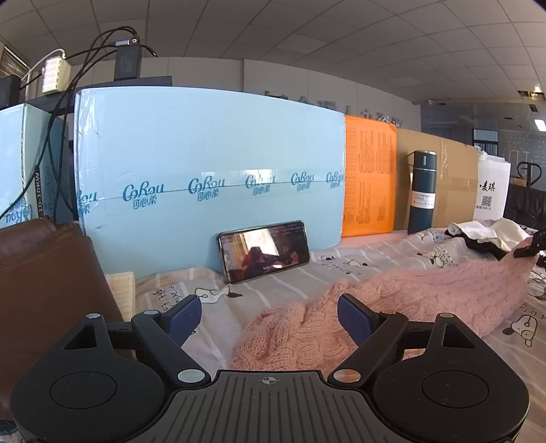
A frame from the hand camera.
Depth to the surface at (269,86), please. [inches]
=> 157.5in
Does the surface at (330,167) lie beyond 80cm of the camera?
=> No
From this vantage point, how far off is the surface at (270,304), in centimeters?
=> 29.6cm
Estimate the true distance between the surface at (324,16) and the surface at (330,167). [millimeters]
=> 2930mm
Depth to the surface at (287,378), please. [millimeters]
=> 59mm
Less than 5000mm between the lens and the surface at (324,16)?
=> Yes
